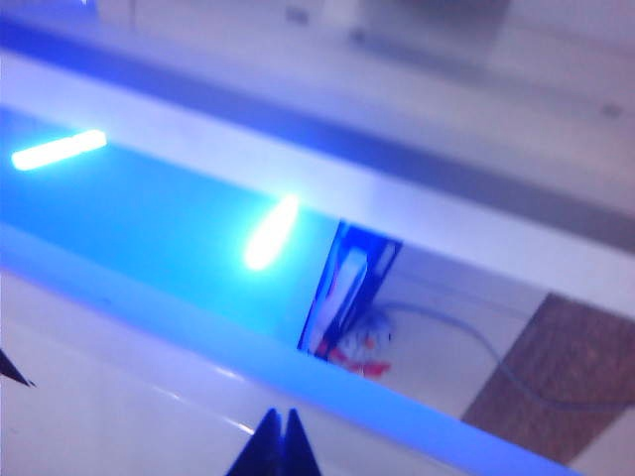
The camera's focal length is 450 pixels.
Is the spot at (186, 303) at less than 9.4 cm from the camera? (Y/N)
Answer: N
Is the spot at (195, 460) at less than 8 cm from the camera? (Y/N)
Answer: N
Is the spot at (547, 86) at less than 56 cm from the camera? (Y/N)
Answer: Y
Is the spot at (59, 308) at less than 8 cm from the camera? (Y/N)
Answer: N
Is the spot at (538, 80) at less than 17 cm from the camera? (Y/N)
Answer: N
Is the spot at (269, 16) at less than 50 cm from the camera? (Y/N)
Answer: Y
